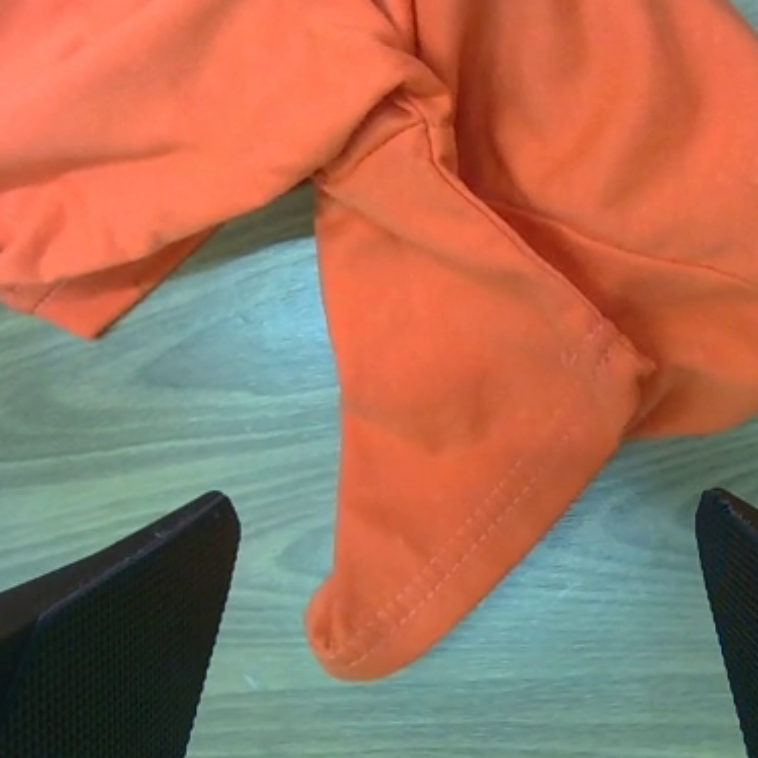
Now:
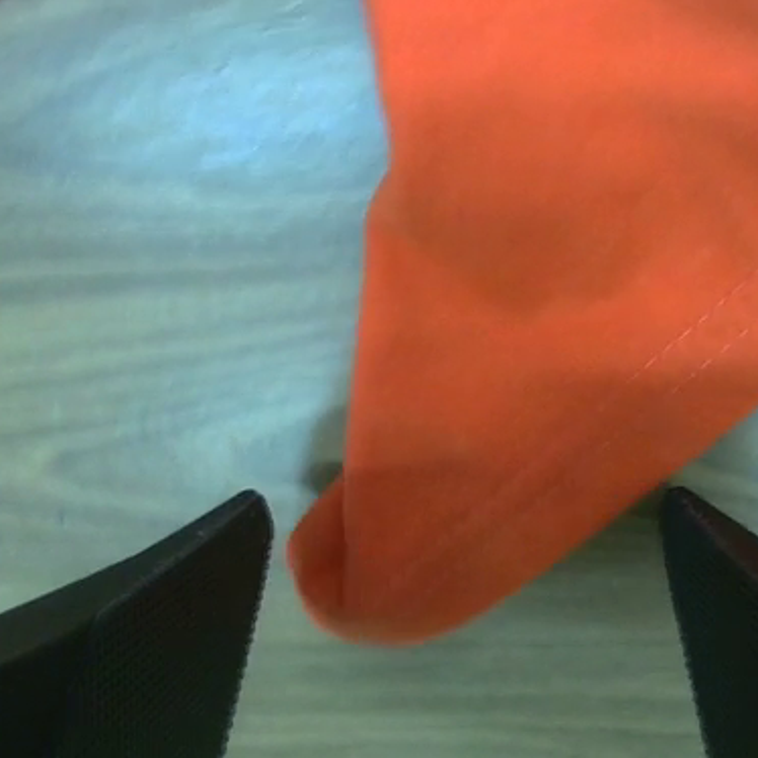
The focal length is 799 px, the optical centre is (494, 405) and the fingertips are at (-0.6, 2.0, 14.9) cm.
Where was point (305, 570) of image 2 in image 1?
[315, 624]
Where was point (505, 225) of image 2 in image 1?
[410, 408]
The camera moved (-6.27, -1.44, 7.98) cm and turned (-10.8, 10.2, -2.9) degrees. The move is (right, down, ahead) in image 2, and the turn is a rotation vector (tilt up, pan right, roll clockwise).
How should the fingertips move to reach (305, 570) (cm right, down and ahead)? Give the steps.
In image 1: (315, 624)
Lens distortion: small
Without the rotation = (315, 624) rotated by (10.8, -10.2, 2.9) degrees = (159, 463)
Disparity in x = 159 - 305 = -146 px
Pixels from centre = 159 - 494 = -335 px
Depth = (focal length · move right - pixels from centre · move ahead) / disparity = (799 · (-6.27) - (-335) · 7.98) / (-146) = (-5009.73 - (-2673.3)) / (-146) = -2336.43 / (-146) = 16.0 cm
Right of the camera = (x - centre x) · depth / focal length = (305 - 494) · 16.0 / 799 = -3.8 cm
Down from the camera = (y - centre y) · depth / focal length = (570 - 405) · 16.0 / 799 = 3.3 cm
Offset = (right, down, depth) - fingertips = (-3.8, 3.3, 16.0) - (-0.6, 2.0, 14.9) = (-3.2, 1.3, 1.1) cm
Would the fingertips close on that exact spot? maybe
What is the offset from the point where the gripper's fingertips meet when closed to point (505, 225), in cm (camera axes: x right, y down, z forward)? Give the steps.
In image 1: (410, 408)
Lens distortion: small
Without the rotation = (410, 408) rotated by (10.8, -10.2, 2.9) degrees = (262, 244)
Disparity in x = 262 - 505 = -243 px
Pixels from centre = 262 - 494 = -232 px
Depth = (focal length · move right - pixels from centre · move ahead) / disparity = (799 · (-6.27) - (-232) · 7.98) / (-243) = (-5009.73 - (-1851.36)) / (-243) = -3158.37 / (-243) = 13.0 cm
Right of the camera = (x - centre x) · depth / focal length = (505 - 494) · 13.0 / 799 = 0.2 cm
Down from the camera = (y - centre y) · depth / focal length = (225 - 405) · 13.0 / 799 = -2.9 cm
Offset = (right, down, depth) - fingertips = (0.2, -2.9, 13.0) - (-0.6, 2.0, 14.9) = (0.8, -4.9, -1.9) cm
Would the fingertips close on that exact spot? no
